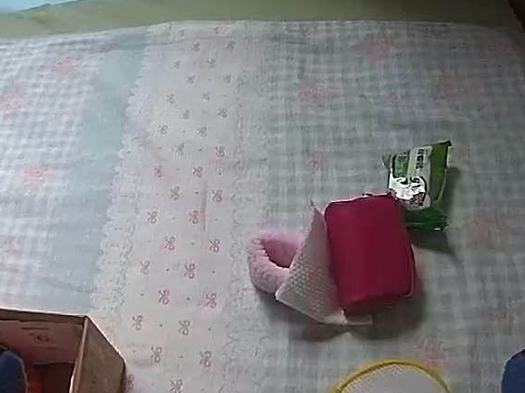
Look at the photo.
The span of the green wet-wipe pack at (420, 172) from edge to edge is 2.3 inches.
